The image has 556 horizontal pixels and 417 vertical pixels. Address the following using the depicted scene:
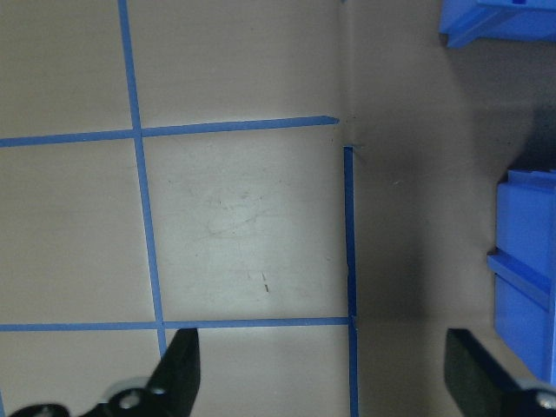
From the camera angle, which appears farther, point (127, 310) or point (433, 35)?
point (127, 310)

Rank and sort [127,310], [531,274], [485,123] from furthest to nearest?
[127,310] → [485,123] → [531,274]

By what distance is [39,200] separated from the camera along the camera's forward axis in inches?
19.36

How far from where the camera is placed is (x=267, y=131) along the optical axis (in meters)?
0.46

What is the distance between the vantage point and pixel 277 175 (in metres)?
0.46

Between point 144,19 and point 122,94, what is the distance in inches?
3.39

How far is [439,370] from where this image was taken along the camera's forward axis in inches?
19.23

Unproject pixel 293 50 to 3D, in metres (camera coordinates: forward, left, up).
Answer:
(0.439, -0.013, 0.173)

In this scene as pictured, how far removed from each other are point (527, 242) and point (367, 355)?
223 mm

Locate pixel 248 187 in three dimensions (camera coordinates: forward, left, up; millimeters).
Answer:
(469, 39, 25)

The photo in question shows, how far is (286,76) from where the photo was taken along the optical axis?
1.457 feet

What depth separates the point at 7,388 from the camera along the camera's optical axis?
54.3 cm

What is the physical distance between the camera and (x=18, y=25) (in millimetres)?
457

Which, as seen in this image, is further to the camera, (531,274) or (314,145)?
(314,145)

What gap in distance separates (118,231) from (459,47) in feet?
1.44

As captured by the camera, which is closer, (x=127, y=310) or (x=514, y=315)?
(x=514, y=315)

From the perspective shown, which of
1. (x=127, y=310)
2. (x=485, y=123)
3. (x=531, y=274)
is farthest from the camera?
(x=127, y=310)

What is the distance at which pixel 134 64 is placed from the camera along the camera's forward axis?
17.91 inches

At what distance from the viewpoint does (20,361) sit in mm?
533

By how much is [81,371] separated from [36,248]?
0.566 feet

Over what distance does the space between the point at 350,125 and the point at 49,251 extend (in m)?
0.40

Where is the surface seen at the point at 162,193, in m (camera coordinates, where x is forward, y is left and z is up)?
(0.478, 0.142, 0.019)

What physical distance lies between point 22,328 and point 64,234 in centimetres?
14.8
